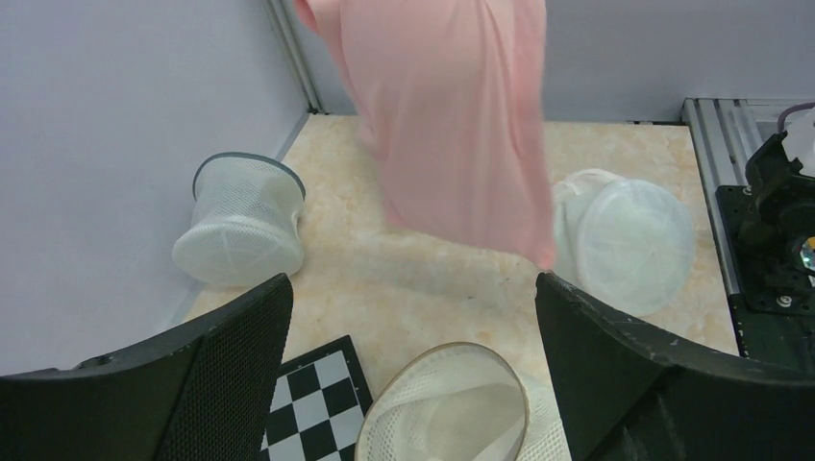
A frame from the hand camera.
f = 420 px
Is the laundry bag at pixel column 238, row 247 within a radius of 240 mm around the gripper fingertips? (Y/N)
N
